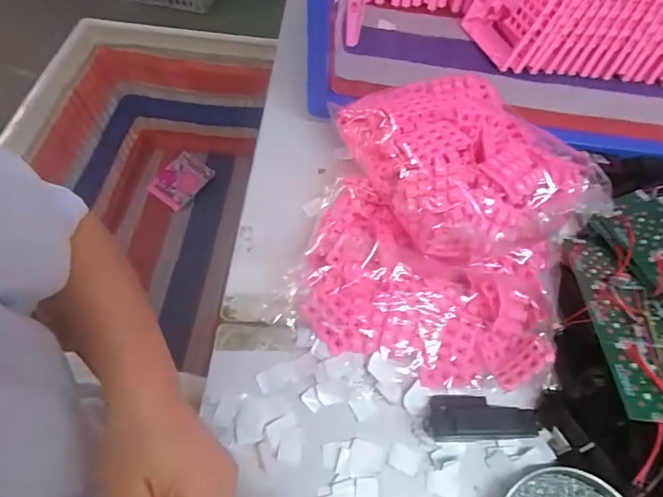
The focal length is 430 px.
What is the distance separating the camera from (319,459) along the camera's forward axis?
0.402 metres

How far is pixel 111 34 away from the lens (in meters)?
1.101

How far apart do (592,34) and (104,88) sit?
43.83 inches

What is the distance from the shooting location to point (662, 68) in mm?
569

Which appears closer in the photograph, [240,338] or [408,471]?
[408,471]

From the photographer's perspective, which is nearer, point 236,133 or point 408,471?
point 408,471

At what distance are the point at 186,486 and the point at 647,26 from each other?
0.718 meters

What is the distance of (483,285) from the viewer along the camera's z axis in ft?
1.394

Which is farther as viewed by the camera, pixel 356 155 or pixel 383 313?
pixel 356 155

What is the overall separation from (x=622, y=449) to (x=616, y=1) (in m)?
0.529

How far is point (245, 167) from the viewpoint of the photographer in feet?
4.391

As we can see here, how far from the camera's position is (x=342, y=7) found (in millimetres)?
538

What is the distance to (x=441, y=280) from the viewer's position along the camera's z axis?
42.6cm

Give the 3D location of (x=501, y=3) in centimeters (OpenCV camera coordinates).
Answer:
(25.5, -36.7, 60.5)

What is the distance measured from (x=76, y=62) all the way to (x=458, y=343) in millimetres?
1198

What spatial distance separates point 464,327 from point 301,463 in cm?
19.5

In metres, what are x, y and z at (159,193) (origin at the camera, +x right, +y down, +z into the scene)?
(-0.503, -0.168, 1.313)

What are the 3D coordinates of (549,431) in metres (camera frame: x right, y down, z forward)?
(0.203, 0.169, 0.394)

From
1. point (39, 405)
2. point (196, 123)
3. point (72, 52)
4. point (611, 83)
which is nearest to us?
point (39, 405)

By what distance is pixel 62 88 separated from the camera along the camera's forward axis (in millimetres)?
1131

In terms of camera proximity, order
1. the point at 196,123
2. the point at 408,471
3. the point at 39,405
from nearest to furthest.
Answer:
1. the point at 39,405
2. the point at 408,471
3. the point at 196,123

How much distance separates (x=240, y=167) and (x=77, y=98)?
0.443 meters

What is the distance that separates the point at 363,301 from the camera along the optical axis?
43.0 centimetres
